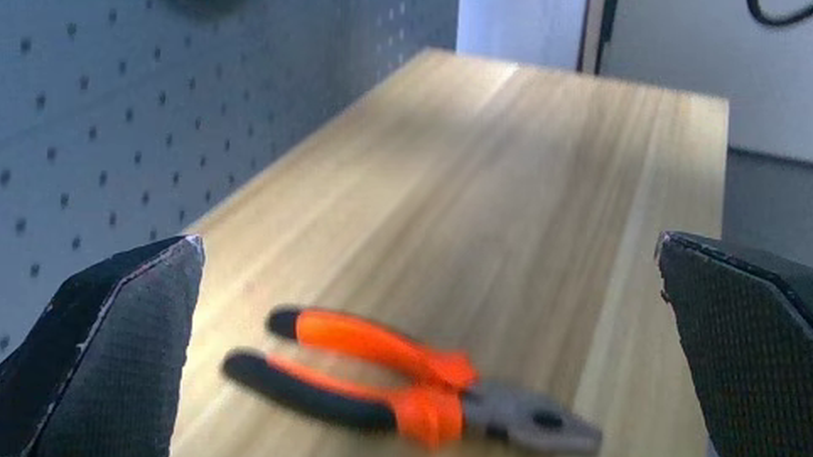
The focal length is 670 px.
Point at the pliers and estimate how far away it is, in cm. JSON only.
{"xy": [447, 403], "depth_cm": 26.8}
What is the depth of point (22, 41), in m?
0.284
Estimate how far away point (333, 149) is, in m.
0.496
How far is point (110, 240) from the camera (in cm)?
36.8
